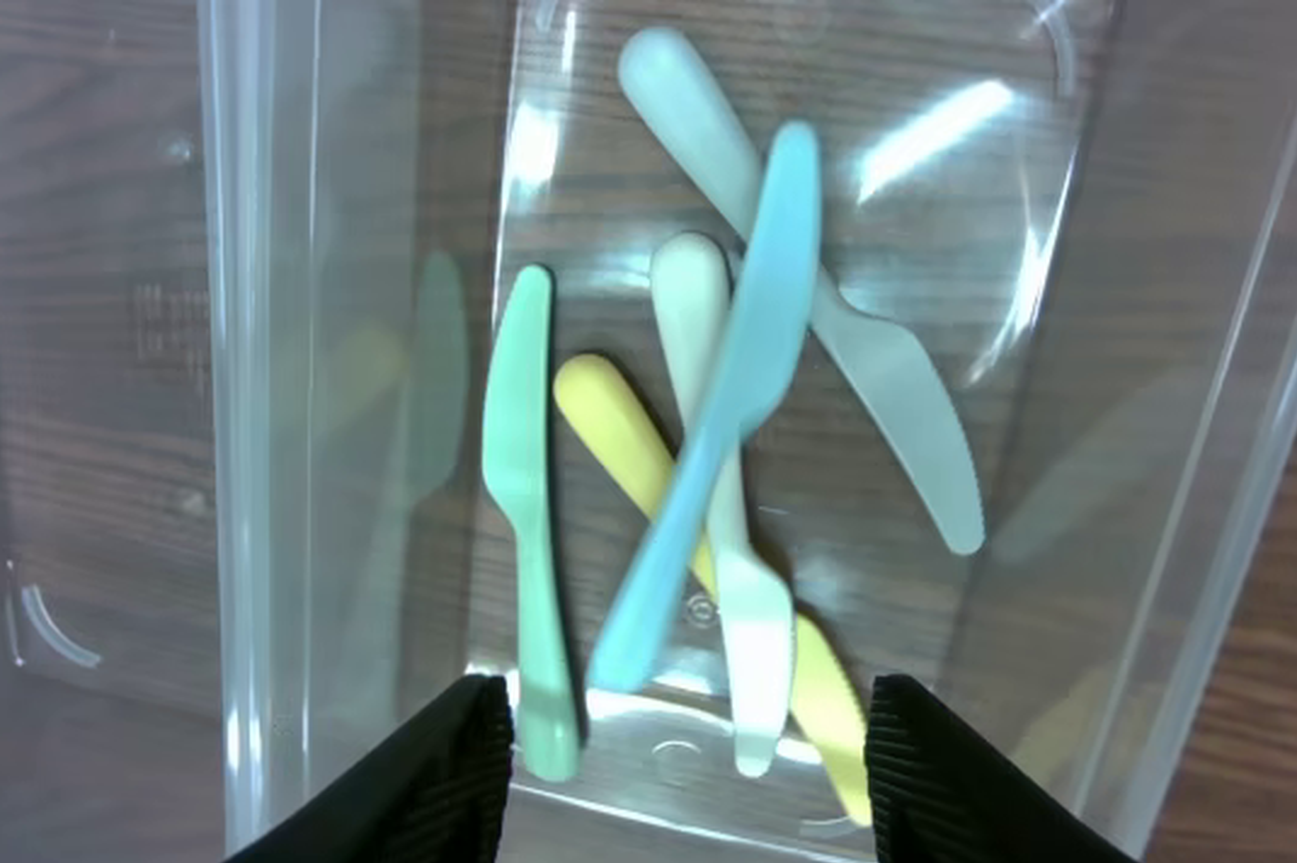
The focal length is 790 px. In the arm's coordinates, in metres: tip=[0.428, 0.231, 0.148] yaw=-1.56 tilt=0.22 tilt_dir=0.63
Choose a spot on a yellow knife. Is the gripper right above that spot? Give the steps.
Yellow knife: at (602, 410)
Spot straight below the gripper: (738, 432)
Error right in the picture ≈ -0.042 m
Error up in the picture ≈ 0.005 m
Picture right, in the arm's axes = (cos(yaw), sin(yaw)) = (cos(-1.56), sin(-1.56)) = (0.011, -1.000)
Picture up, in the arm's axes = (-sin(yaw), cos(yaw)) = (1.000, 0.011)
Move = error right * picture right + error up * picture up = -0.042 * (0.011, -1.000) + 0.005 * (1.000, 0.011) = (0.005, 0.042) m
Goal = tip + move = (0.428, 0.231) + (0.005, 0.042) = (0.433, 0.273) m
Length of the move = sqrt(0.005^2 + 0.042^2) = 0.042 m
Lined up (within 0.02 m)? 0.042 >= 0.02, so no
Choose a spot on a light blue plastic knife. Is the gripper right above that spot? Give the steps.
Light blue plastic knife: at (769, 313)
Spot straight below the gripper: (738, 432)
Error right in the picture ≈ 0.007 m
Error up in the picture ≈ 0.036 m
Picture right, in the arm's axes = (cos(yaw), sin(yaw)) = (cos(-1.56), sin(-1.56)) = (0.011, -1.000)
Picture up, in the arm's axes = (-sin(yaw), cos(yaw)) = (1.000, 0.011)
Move = error right * picture right + error up * picture up = 0.007 * (0.011, -1.000) + 0.036 * (1.000, 0.011) = (0.036, -0.007) m
Goal = tip + move = (0.428, 0.231) + (0.036, -0.007) = (0.464, 0.224) m
Length of the move = sqrt(0.036^2 + (-0.007)^2) = 0.037 m
Lined up (within 0.02 m)? 0.037 >= 0.02, so no
